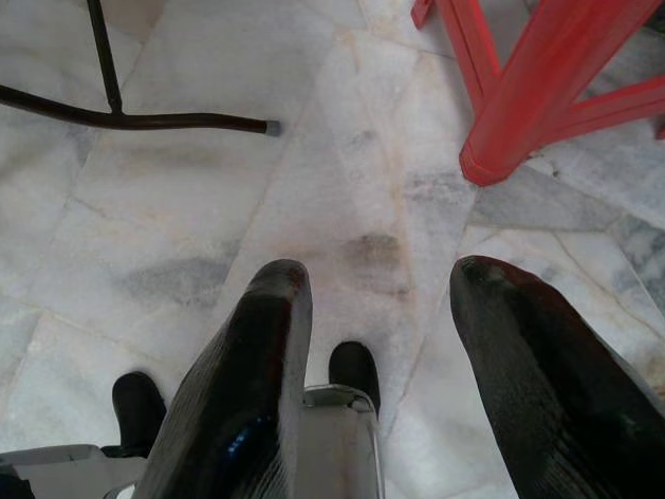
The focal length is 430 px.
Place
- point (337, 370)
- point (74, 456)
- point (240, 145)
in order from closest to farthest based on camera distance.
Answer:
point (74, 456)
point (337, 370)
point (240, 145)

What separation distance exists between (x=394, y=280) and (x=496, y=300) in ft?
1.93

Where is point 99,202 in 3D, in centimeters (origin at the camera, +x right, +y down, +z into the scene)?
(-39.6, -8.0, 72.9)

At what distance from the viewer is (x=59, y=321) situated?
701mm

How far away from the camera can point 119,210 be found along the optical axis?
722 millimetres

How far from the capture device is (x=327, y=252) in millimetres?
678

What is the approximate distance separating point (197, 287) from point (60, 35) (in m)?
0.57

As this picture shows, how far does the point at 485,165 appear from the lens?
61.3 centimetres

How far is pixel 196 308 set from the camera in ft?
2.23

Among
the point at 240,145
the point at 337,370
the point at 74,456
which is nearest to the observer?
the point at 74,456

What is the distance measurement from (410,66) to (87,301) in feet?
2.17

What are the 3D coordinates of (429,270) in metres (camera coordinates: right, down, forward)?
(0.149, 0.032, 0.660)

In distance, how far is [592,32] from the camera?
1.179 feet

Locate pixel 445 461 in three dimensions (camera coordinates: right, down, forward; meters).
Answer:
(0.163, 0.306, 0.618)

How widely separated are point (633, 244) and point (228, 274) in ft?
2.06

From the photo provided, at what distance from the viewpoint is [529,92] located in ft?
1.49

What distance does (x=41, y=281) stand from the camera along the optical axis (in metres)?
0.72

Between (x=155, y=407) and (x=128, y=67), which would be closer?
(x=155, y=407)

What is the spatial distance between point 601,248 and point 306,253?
1.487 ft

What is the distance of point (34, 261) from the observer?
72.4 cm

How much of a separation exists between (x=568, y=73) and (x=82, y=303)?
0.74 meters

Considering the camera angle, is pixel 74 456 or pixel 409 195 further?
pixel 409 195

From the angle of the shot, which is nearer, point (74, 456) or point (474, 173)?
point (74, 456)
